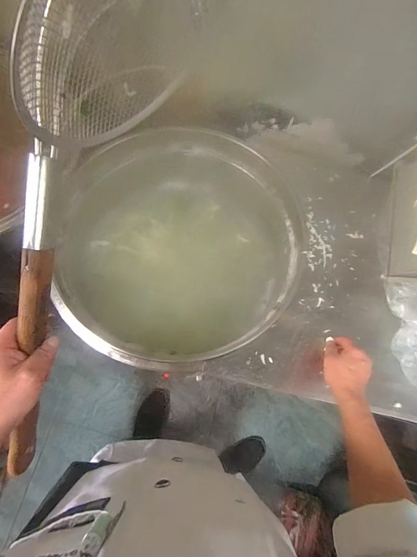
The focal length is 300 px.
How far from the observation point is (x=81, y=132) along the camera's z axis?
1.103 feet

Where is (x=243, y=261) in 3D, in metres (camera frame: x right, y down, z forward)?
(0.095, -0.046, 0.823)

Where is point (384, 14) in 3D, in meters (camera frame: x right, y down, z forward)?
(0.334, -0.500, 0.572)

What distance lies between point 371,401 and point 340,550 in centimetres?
29.3

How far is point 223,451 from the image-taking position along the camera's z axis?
3.743 feet

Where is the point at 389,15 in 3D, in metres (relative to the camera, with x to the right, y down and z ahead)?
(0.342, -0.497, 0.570)

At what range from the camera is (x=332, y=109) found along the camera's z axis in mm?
699

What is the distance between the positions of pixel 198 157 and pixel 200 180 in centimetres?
5.9

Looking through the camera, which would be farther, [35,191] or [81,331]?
[81,331]

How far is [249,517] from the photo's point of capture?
0.839ft

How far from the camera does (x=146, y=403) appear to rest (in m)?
1.18

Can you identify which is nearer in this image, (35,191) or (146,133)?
(35,191)

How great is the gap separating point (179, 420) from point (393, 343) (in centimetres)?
86.5

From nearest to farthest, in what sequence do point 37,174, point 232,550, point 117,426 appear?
point 232,550
point 37,174
point 117,426

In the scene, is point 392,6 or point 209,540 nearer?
point 209,540

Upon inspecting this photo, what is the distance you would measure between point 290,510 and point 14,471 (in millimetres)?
1035

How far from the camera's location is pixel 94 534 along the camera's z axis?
20.7 cm

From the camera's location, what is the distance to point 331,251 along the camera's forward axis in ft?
2.04

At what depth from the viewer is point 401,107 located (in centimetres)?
63.7

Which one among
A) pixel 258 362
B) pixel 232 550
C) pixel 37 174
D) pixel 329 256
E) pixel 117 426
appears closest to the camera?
pixel 232 550

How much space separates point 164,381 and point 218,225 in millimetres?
708

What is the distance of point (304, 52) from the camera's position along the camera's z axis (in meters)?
0.65

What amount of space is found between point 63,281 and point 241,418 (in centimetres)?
91.4
